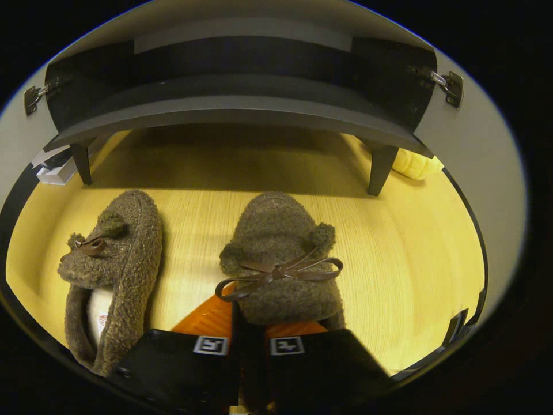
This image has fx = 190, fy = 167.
<question>What's the distance to the fuzzy brown bow-tied slipper at x=283, y=259 from the camera position? I need it in centimetres. A rough figure will do.</question>
<answer>It's roughly 11 cm from the lens.</answer>
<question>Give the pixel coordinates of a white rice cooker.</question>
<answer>I don't see the white rice cooker anywhere in the frame.</answer>
